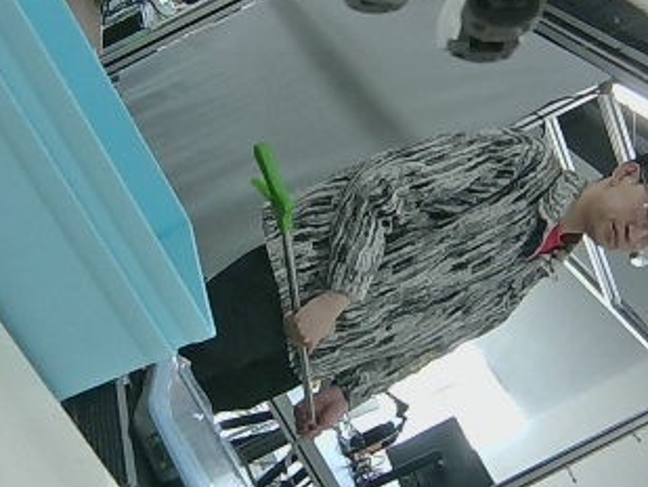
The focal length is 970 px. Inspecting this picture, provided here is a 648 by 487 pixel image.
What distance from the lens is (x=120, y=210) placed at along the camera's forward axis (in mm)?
646

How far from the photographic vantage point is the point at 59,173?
0.62 metres

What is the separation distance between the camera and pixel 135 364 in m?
0.69

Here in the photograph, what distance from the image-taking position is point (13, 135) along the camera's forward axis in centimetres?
60.4

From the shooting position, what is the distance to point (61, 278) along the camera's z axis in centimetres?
65.2

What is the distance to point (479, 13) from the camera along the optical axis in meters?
0.20

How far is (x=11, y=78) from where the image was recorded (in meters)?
0.59

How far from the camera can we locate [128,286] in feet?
2.18

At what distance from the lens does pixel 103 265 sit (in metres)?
0.65
